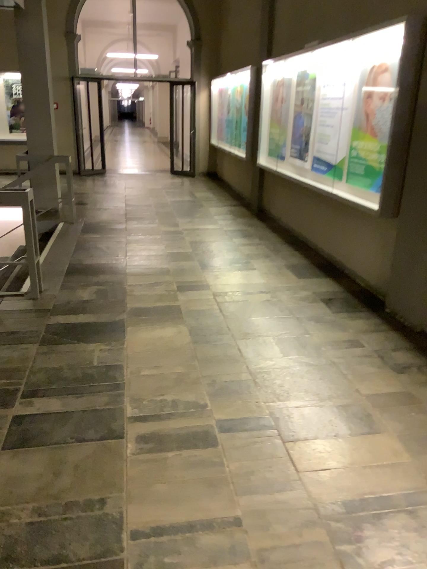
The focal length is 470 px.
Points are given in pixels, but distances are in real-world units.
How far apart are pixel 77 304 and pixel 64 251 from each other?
1275 mm

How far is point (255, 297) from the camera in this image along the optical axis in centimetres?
405

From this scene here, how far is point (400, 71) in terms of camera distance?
3566 mm

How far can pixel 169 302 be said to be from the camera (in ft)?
12.9

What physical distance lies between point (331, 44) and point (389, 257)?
2286mm

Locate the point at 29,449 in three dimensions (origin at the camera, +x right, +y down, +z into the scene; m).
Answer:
(-0.86, 0.80, 2.21)

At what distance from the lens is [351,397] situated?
2.69m

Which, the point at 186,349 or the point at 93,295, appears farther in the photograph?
the point at 93,295

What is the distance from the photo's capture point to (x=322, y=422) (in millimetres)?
2475

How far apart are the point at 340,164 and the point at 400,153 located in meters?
0.97

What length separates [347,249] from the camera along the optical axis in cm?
471

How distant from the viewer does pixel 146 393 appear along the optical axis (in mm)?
2682

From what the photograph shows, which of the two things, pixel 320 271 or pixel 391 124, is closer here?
pixel 391 124

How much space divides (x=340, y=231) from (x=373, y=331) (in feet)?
4.92

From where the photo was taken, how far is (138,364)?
2977 mm

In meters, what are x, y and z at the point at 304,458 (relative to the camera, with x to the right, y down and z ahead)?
(0.43, 0.85, 2.21)

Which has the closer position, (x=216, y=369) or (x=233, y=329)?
(x=216, y=369)

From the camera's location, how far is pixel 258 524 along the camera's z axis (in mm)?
1827

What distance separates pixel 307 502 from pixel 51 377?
1.62 m

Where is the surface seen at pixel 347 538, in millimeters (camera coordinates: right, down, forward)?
(508, 983, 1779)

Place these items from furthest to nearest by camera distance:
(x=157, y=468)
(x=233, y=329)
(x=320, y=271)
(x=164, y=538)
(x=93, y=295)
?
(x=320, y=271) > (x=93, y=295) > (x=233, y=329) > (x=157, y=468) > (x=164, y=538)

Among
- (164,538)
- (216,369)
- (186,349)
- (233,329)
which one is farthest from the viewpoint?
(233,329)

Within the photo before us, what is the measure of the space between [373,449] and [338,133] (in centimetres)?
337
